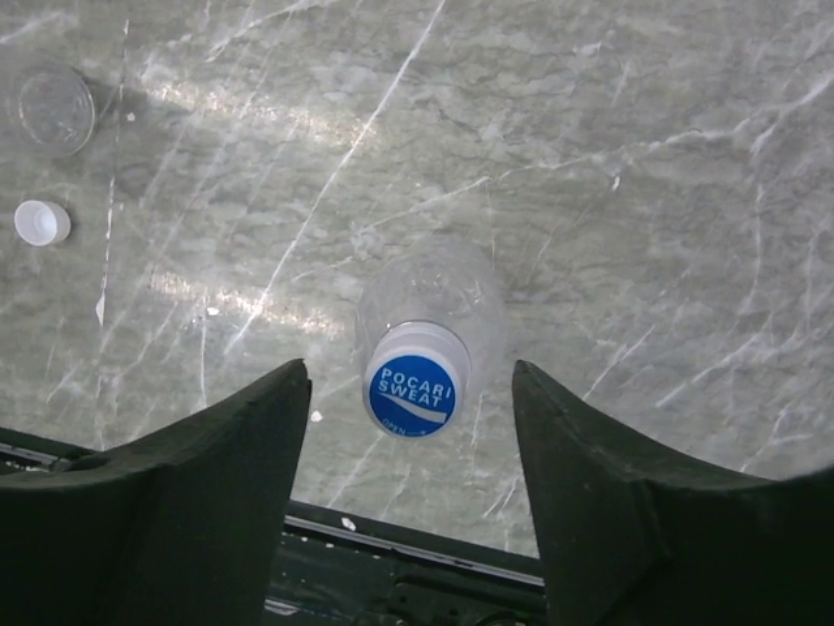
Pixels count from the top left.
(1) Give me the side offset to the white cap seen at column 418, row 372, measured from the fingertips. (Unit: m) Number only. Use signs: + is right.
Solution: +0.003
